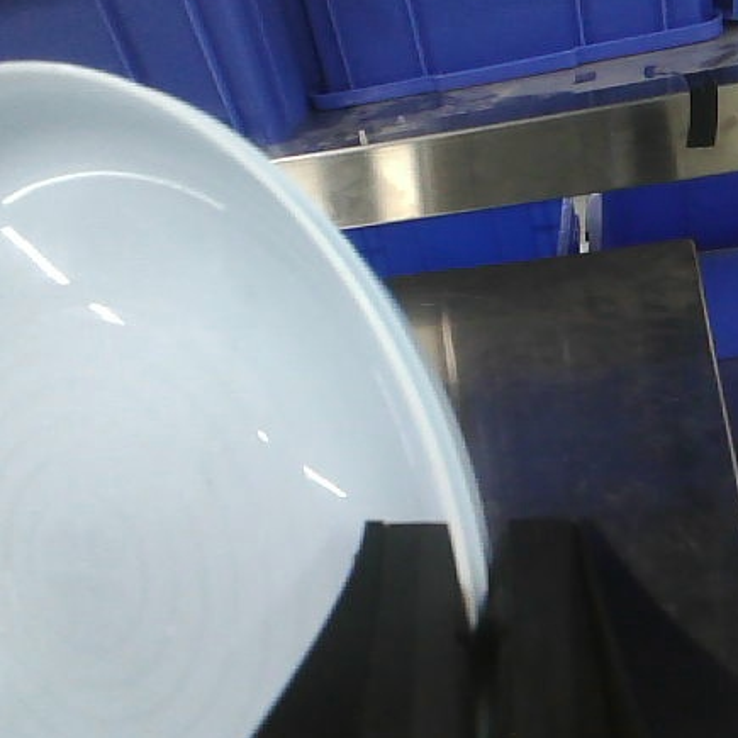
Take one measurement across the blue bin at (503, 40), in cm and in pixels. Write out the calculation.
Actual size ≈ 31.2 cm
Edge pixels: (318, 40), (694, 40)
Apparent size = 694 − 318 = 376 px
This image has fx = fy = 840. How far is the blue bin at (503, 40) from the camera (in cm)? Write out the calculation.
Distance from the camera = focal length × actual size / apparent size = 840 × 31.2 / 376 = 69.7 cm
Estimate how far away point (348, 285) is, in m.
0.122
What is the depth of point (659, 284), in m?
0.548
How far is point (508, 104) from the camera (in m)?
0.612
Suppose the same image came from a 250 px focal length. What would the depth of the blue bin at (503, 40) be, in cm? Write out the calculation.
Distance from the camera = focal length × actual size / apparent size = 250 × 31.2 / 376 = 20.7 cm
